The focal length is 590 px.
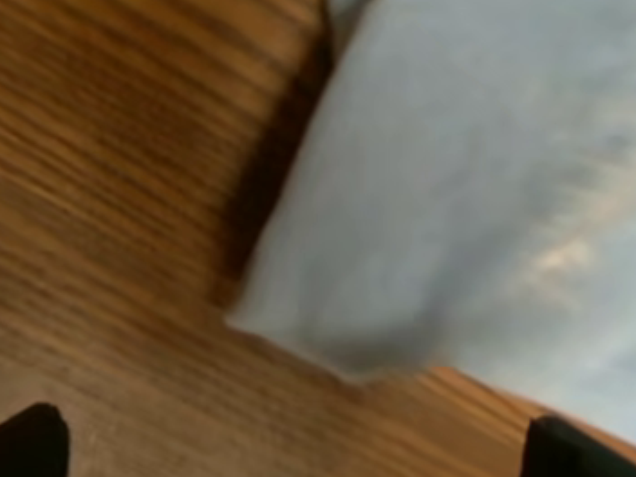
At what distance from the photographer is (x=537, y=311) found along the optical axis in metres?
0.142

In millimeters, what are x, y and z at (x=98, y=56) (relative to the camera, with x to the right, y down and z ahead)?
(-46, -38, 120)

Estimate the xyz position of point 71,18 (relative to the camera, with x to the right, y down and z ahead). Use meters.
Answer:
(-0.051, -0.045, 0.118)

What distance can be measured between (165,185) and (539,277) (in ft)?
0.292

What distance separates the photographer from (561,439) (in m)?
0.085

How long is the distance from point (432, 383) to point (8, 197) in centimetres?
10.4

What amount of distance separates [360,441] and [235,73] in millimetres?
90

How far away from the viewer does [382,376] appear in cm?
13.9

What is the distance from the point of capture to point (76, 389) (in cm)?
13.0

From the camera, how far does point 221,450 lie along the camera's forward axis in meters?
0.137

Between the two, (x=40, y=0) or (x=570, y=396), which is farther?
(x=570, y=396)

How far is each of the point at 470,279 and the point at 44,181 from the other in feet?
0.319

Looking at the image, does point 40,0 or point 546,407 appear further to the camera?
point 546,407

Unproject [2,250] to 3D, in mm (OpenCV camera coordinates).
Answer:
(-68, 2, 123)

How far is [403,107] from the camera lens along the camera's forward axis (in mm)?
130

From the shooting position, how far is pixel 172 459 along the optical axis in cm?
13.5

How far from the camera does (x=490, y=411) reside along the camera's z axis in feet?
0.474

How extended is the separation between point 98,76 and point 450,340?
9.8 centimetres

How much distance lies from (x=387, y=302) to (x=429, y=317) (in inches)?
0.42

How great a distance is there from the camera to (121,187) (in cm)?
12.5
